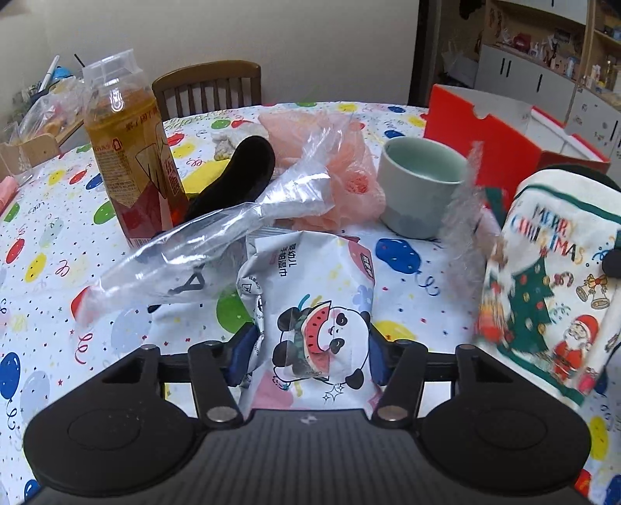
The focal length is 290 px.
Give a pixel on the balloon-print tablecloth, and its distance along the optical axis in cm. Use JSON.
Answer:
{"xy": [58, 241], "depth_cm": 26.9}

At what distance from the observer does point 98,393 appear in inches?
2.20

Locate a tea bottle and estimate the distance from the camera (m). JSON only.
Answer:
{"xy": [131, 163], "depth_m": 0.184}

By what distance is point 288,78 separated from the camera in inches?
41.30

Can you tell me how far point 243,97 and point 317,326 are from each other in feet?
3.699

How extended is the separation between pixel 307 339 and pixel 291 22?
1213mm

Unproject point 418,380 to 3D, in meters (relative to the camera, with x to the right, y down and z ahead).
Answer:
(0.031, 0.034, 0.073)

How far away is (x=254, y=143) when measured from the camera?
0.230 metres

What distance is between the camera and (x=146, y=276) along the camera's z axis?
15.4 centimetres

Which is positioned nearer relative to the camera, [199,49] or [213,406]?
[213,406]

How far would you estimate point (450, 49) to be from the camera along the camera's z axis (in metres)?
2.110

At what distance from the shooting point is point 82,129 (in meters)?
0.580

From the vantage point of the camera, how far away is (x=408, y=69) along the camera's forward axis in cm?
110.0

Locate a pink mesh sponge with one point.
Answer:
[342, 163]

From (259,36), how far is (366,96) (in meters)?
0.561

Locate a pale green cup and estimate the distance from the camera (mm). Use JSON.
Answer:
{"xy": [419, 190], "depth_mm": 217}

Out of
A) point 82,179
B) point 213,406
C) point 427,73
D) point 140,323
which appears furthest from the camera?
point 427,73

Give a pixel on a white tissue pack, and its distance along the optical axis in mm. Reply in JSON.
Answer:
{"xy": [310, 310], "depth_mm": 145}

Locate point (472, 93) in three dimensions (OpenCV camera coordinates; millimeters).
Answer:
(262, -264, 355)

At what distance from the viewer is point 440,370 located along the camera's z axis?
3.40 inches

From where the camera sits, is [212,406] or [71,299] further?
[71,299]

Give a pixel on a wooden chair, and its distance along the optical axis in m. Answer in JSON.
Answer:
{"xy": [209, 85], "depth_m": 0.975}

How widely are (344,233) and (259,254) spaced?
5.31 inches
